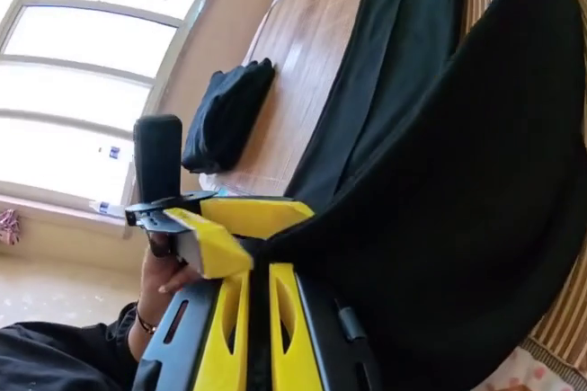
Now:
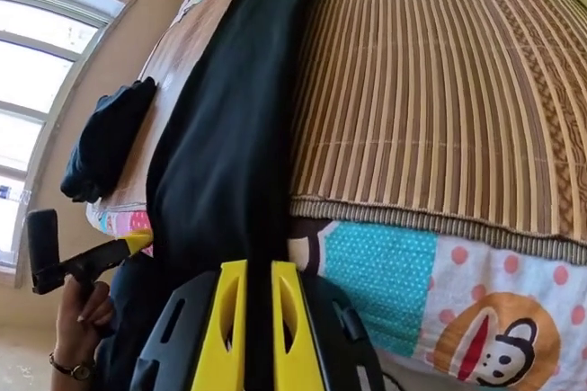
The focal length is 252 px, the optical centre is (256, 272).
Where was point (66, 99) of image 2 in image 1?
[174, 66]
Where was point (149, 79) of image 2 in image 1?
[266, 60]
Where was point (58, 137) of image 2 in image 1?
[168, 102]
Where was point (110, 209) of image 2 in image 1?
[229, 188]
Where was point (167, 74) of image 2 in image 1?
[288, 54]
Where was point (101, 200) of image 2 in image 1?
[217, 175]
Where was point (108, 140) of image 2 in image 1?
[230, 122]
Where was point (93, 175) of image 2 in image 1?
[215, 156]
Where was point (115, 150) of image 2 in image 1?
[237, 132]
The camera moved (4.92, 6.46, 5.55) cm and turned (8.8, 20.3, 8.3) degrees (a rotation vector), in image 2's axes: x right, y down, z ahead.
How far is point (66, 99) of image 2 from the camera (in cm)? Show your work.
Same point in image 1: (174, 66)
Lens distortion: too large to triangulate
Estimated depth ≈ 104.4 cm
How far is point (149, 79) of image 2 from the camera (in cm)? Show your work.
Same point in image 1: (266, 60)
Lens distortion: too large to triangulate
Estimated depth ≈ 56.8 cm
